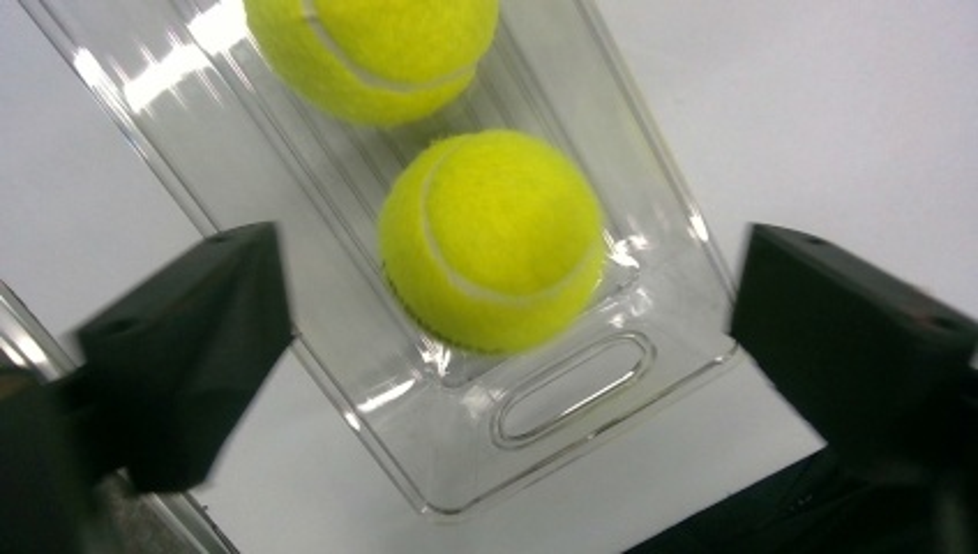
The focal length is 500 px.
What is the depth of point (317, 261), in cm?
18.8
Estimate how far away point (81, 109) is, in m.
0.171
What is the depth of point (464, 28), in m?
0.118
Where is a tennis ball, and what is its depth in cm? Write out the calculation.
Position in the image: (374, 56)
Endpoints: (268, 63), (476, 63)
Span in the image = 476 - 268 = 208 px
Physical span ~ 5.3 cm
Depth = focal length * physical span / span in the image = 500 * 5.3 / 208 = 12.7 cm
